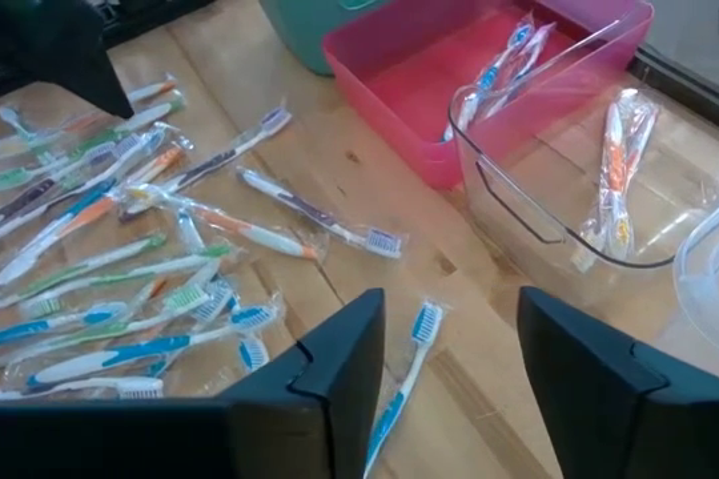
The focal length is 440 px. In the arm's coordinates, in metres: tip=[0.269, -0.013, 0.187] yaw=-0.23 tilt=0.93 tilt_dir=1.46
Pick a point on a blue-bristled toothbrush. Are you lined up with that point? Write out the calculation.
Blue-bristled toothbrush: at (252, 318)
Spot straight below the gripper: (484, 430)
Error right in the image ~ -0.153 m
Error up in the image ~ 0.069 m
Image right, in the arm's axes = (cos(yaw), sin(yaw)) = (cos(-0.23), sin(-0.23)) = (0.974, -0.228)
Image up, in the arm's axes = (-sin(yaw), cos(yaw)) = (0.228, 0.974)
Move = error right * image right + error up * image up = -0.153 * (0.974, -0.228) + 0.069 * (0.228, 0.974) = (-0.133, 0.102) m
Goal = tip + move = (0.269, -0.013) + (-0.133, 0.102) = (0.136, 0.089) m
Distance to move = sqrt((-0.133)**2 + 0.102**2) = 0.168 m
Lined up (within 0.02 m)? 0.168 >= 0.02, so no
